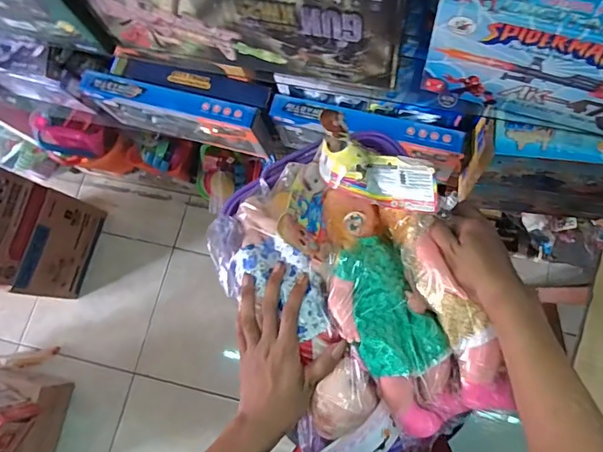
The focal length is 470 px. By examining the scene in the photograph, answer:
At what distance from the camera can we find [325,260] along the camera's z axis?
0.57m

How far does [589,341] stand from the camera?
501mm

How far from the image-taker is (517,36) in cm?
49.6

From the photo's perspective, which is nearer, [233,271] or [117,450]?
[233,271]

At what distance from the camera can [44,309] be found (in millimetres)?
1571

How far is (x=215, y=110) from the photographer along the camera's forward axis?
2.833 feet

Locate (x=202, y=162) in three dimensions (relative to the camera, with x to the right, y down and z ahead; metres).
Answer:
(-0.265, -0.179, 1.300)

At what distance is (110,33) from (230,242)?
1.206ft

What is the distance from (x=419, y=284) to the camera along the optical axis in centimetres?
52.9

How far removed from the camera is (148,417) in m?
1.46

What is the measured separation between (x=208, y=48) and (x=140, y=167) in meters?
0.86

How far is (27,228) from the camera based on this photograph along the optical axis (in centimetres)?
129.7

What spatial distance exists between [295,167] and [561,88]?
1.179 ft

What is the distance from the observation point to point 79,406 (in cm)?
149.0

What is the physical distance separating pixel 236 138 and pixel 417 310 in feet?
1.76

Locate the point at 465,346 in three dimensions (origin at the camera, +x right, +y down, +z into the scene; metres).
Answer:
(0.181, 0.129, 0.510)

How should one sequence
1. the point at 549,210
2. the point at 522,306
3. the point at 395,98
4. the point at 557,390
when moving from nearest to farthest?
the point at 557,390, the point at 522,306, the point at 395,98, the point at 549,210

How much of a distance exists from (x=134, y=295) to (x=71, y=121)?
581 millimetres

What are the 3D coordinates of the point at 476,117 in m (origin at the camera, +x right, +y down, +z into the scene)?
(0.311, -0.193, 0.794)

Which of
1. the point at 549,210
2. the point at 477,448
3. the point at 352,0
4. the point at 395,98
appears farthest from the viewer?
the point at 477,448

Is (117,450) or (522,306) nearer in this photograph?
(522,306)

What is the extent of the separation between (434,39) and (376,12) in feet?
0.27
